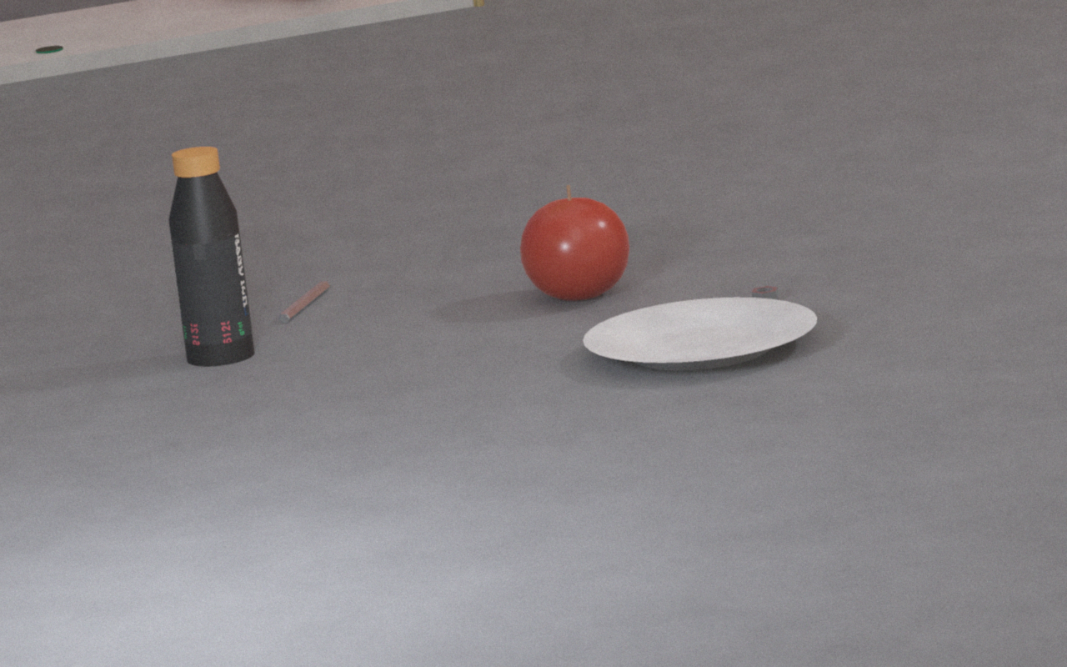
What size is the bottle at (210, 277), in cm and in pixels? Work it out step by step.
Real size: about 14.4 cm
Edges: (194, 148), (221, 365)
Size in the image = sqrt((221 - 194)^2 + (365 - 148)^2) = 219 px
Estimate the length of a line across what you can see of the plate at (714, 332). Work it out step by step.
Real size: about 14.7 cm
Edges: (585, 344), (815, 323)
Size in the image = sqrt((815 - 585)^2 + (344 - 323)^2) = 231 px
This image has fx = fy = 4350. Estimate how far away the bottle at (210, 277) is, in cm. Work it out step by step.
Depth = focal length * real size / size in the image = 4350 * 14.4 / 219 = 286.0 cm
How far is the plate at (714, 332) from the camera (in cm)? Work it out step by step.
Depth = focal length * real size / size in the image = 4350 * 14.7 / 231 = 276.8 cm
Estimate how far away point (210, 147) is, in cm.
285.0
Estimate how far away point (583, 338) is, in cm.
277.2
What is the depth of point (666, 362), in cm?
269.8
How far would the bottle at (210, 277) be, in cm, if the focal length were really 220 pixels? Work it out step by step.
Depth = focal length * real size / size in the image = 220 * 14.4 / 219 = 14.5 cm
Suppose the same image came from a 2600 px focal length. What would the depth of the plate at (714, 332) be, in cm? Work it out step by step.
Depth = focal length * real size / size in the image = 2600 * 14.7 / 231 = 165.5 cm
